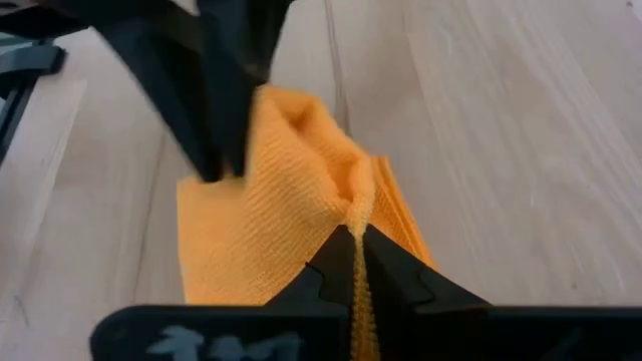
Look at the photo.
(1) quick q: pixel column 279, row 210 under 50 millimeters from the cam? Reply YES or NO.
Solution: NO
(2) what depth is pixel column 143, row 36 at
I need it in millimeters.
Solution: 100
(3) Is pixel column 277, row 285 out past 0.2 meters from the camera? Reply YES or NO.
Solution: NO
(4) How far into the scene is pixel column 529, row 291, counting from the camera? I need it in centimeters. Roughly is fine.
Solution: 14
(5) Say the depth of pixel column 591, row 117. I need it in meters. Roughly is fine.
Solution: 0.17
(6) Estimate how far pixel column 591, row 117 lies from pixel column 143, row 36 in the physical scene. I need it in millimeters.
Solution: 215
